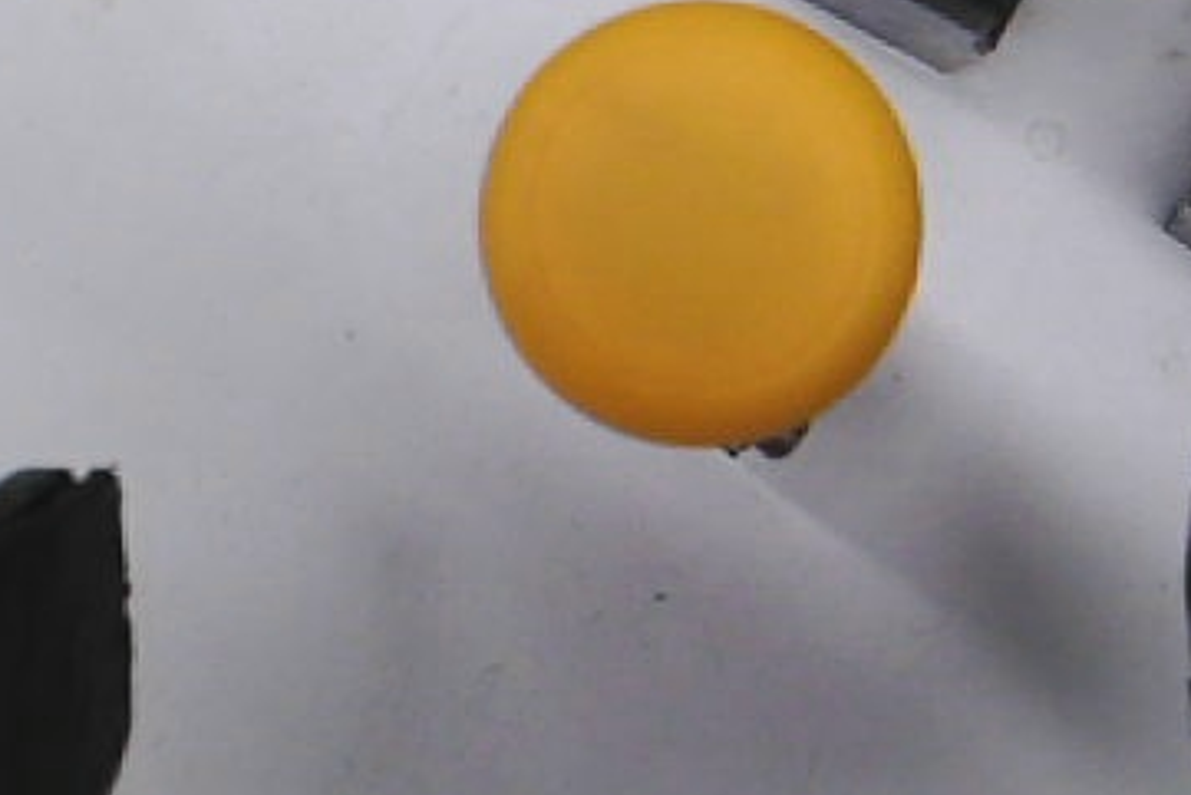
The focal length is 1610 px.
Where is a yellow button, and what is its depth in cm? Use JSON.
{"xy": [704, 192], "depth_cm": 13.6}
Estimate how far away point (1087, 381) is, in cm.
20.8
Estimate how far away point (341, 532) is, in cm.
20.6
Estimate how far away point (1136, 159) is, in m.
0.211
